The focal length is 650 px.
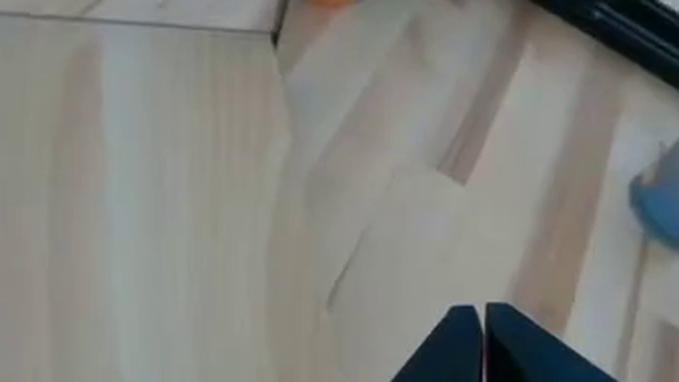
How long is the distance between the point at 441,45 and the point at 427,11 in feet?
0.112

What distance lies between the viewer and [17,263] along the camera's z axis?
26.7 cm

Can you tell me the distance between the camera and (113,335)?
26.1cm

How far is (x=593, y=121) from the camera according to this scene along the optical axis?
47.4cm

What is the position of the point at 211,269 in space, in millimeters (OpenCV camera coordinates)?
(-54, 34, 286)

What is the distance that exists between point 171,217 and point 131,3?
0.179 metres

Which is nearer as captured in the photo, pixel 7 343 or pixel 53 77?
pixel 7 343

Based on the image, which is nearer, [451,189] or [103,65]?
[103,65]

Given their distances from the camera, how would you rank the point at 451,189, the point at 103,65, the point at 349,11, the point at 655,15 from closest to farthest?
the point at 103,65 → the point at 451,189 → the point at 349,11 → the point at 655,15

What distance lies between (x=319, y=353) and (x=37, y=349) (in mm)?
107

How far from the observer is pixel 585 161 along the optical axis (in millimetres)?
448

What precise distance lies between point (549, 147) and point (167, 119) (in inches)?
10.28

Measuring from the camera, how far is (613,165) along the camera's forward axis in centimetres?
45.4

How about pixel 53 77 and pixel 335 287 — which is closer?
pixel 53 77

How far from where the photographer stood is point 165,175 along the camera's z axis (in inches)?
12.01

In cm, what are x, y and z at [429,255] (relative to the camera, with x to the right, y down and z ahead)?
(5.3, 3.7, 37.1)

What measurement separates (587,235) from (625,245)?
0.030 m

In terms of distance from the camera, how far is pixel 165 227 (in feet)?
0.956

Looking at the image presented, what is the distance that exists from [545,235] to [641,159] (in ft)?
0.416

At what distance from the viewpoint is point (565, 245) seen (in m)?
0.403

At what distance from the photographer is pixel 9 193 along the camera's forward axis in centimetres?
28.2

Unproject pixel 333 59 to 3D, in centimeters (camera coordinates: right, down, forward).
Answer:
(-0.2, -8.6, 43.4)

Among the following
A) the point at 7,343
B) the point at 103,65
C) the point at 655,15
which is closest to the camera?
the point at 7,343
